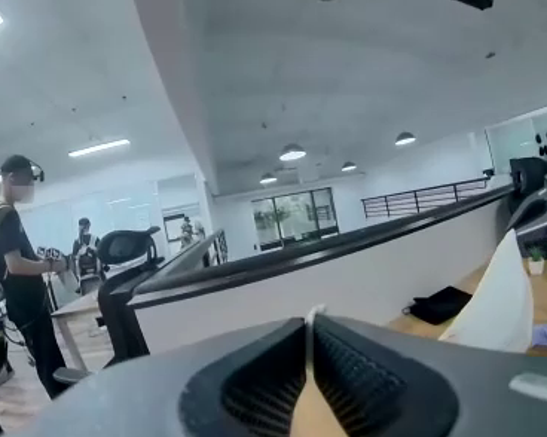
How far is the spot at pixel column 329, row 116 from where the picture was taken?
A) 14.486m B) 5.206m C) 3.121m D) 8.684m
B)
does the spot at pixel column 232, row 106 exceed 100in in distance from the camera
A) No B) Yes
B)
